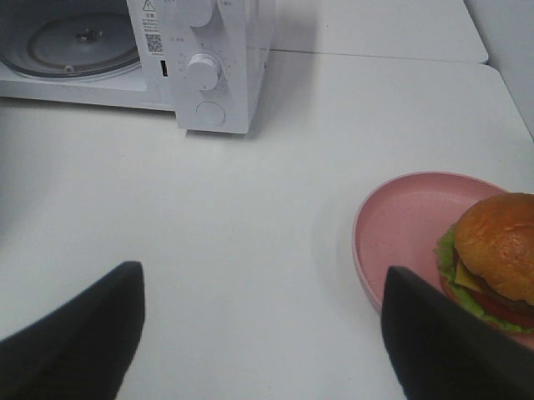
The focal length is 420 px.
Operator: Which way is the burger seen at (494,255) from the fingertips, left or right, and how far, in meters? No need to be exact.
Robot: 0.17 meters to the right
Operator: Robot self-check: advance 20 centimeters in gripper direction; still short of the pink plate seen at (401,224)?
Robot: yes
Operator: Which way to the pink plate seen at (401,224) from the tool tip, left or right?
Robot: right
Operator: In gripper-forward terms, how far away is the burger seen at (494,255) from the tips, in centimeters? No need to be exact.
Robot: about 16 centimeters
